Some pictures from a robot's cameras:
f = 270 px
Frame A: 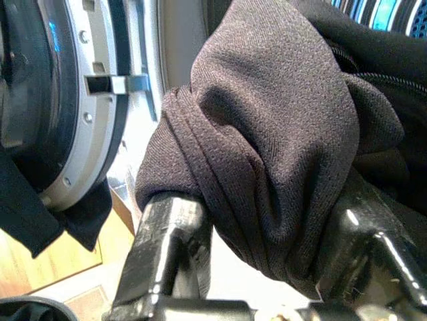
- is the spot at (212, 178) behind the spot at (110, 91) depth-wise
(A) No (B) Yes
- A
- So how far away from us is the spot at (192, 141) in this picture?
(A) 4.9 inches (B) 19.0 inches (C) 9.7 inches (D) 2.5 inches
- D
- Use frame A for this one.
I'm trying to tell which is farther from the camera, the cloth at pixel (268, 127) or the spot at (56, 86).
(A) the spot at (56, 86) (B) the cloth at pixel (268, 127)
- A
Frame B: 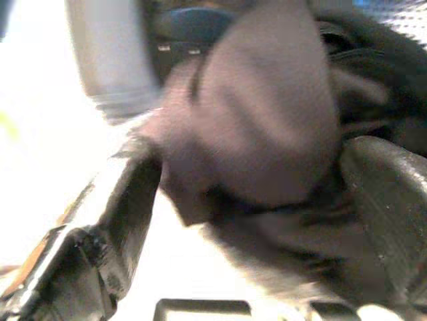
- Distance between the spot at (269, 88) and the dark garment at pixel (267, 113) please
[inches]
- 0.3 inches
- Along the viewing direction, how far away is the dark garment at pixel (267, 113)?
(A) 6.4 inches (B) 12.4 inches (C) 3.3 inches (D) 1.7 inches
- C
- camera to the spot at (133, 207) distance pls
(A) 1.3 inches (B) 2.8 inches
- B
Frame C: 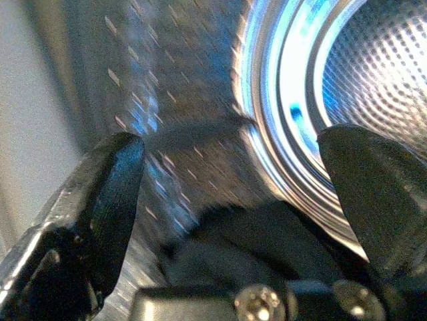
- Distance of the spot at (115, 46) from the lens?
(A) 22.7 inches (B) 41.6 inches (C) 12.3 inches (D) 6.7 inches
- C
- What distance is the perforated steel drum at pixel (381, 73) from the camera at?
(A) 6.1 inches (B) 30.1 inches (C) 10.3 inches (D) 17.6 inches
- D
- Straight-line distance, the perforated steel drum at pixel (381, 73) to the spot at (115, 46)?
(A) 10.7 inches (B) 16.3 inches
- B
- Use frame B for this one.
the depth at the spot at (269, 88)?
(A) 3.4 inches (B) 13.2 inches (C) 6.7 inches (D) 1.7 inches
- A
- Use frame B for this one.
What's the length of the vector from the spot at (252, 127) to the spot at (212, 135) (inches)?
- 0.5 inches
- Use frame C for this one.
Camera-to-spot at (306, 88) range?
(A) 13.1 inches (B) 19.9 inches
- B
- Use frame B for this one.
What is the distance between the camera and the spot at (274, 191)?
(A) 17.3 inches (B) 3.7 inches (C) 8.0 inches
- B
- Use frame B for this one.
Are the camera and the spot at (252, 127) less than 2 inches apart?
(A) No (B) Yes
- A
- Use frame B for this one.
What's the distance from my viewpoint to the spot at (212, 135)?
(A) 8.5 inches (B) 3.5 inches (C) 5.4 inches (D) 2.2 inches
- B
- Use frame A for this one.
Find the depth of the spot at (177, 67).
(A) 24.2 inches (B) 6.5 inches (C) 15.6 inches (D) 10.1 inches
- D
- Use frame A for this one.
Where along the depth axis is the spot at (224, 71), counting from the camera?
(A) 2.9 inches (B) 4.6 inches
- A
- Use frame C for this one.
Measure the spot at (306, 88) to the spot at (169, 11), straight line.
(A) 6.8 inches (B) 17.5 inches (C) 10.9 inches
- C
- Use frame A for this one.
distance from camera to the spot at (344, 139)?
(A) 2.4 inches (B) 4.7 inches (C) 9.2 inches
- A
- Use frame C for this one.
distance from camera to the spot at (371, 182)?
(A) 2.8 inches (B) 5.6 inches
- A
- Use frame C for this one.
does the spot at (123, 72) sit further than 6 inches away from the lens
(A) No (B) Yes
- B
